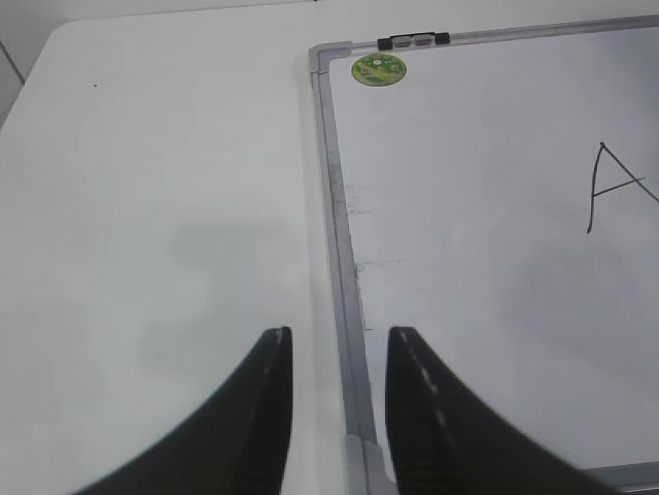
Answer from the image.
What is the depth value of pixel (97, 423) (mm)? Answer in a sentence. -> The camera depth at pixel (97, 423) is 274 mm.
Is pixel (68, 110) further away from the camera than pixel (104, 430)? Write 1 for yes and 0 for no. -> 1
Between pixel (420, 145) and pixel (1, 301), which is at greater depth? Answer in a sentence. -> From the camera's viewpoint, the farther of pixel (420, 145) and pixel (1, 301) is pixel (420, 145).
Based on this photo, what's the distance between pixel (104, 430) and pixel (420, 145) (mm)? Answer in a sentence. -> Pixel (104, 430) and pixel (420, 145) are 297 mm apart.
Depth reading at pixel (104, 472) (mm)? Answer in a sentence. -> The depth of pixel (104, 472) is 259 mm.
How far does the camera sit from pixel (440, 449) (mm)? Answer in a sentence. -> Pixel (440, 449) has a depth from the camera of 75 mm.
